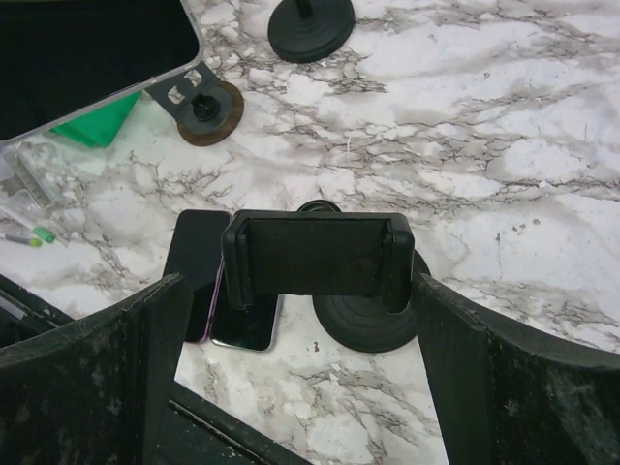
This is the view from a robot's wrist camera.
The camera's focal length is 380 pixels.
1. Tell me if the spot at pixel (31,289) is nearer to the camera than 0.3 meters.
Nope.
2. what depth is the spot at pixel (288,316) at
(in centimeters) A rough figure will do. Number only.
38
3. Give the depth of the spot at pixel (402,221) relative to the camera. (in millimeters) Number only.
141
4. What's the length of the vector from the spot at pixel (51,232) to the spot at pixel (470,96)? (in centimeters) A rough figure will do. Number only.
55
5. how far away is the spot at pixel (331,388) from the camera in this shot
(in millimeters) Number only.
346
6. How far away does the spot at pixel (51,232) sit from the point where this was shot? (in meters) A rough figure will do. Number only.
0.50
